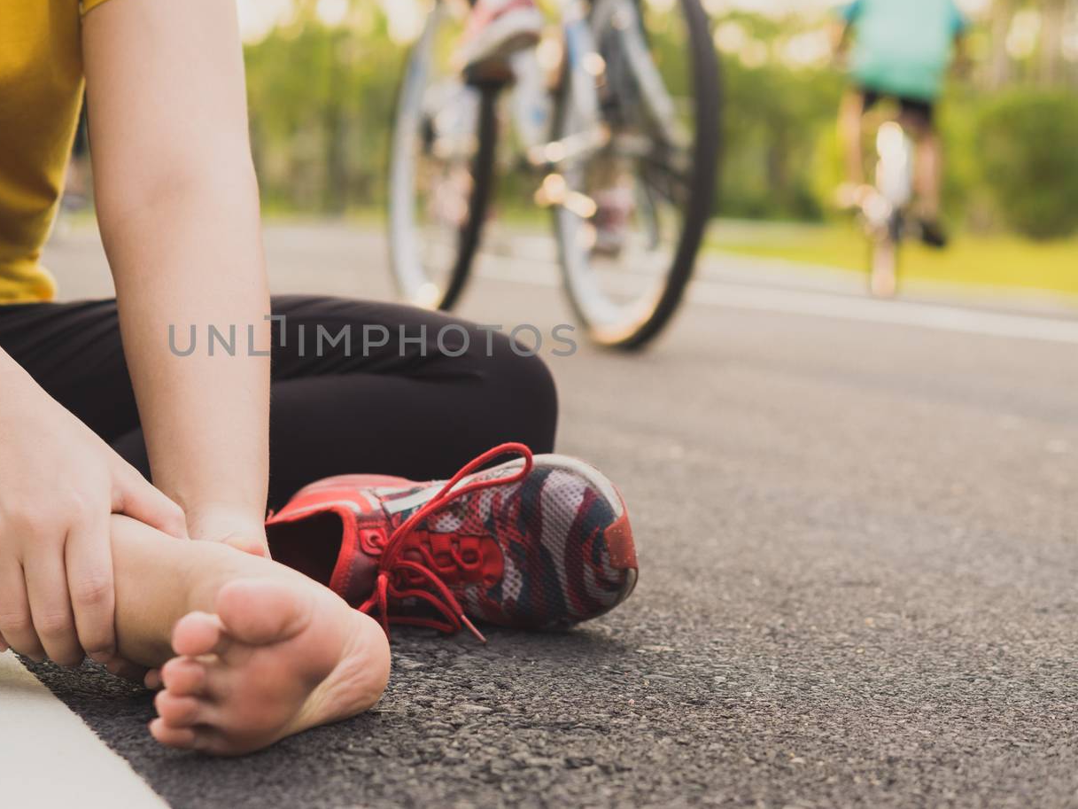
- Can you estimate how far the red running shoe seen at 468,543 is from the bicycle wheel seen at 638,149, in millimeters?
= 1711
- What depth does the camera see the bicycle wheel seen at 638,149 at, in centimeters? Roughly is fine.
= 318
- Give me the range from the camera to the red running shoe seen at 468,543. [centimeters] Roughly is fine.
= 155
